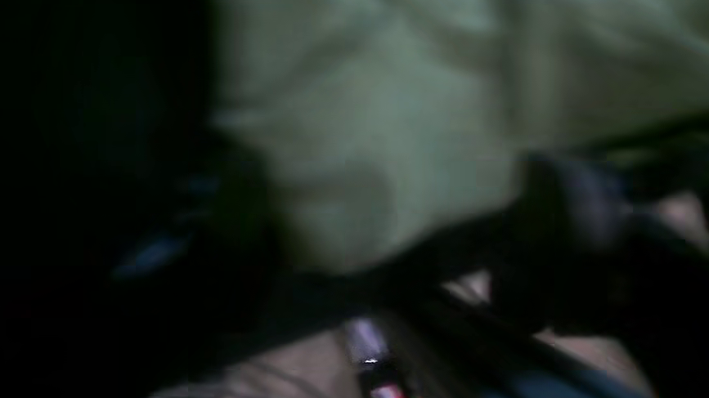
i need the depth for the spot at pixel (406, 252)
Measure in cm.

16.0cm

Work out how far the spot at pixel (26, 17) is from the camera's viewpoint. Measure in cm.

14.1cm

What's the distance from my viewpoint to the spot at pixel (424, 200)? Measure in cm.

15.0cm

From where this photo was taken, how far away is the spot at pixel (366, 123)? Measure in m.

0.146m

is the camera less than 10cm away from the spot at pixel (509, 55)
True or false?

False

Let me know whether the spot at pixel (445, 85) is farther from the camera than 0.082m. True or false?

True

